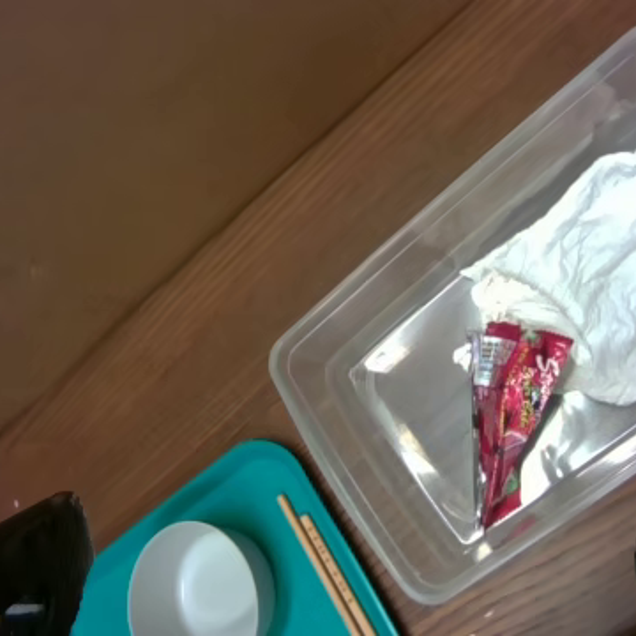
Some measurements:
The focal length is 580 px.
Please tell me the depth of the teal tray at (227, 500) as seen from the camera.
=> About 0.488 meters
Would the hand remain short of the red wrapper at (520, 355) following a 0.49 meters forward move along its axis?
=> Nope
Please estimate how far the white napkin at (626, 272) lies ahead of the gripper tips along its pointing axis.
=> About 0.279 meters
Does reaching the red wrapper at (520, 355) mean moving the hand left or right?
=> Right
Left of the end effector or right of it, where's the white napkin at (626, 272)?
=> Right
